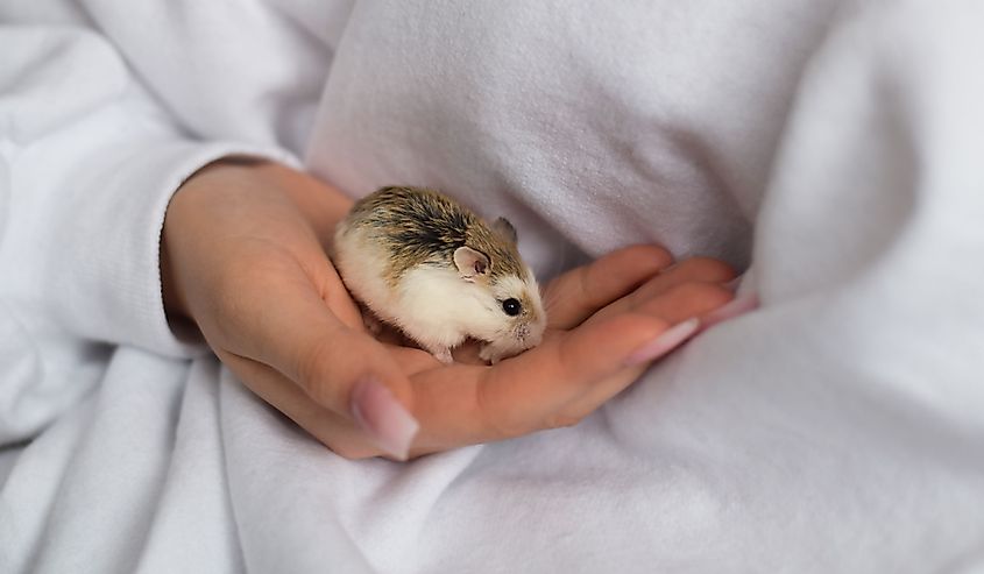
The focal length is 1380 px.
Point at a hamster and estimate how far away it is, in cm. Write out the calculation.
Pixel: (440, 273)
Edges: (345, 219), (543, 331)
Size in the image = sqrt((543 - 345)^2 + (331 - 219)^2) = 227 px
True size ≈ 6.8 cm
Distance from the camera = focal length * true size / size in the image = 1380 * 6.8 / 227 = 41.3 cm
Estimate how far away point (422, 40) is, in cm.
42.5
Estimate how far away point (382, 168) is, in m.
0.458
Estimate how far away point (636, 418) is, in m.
0.376
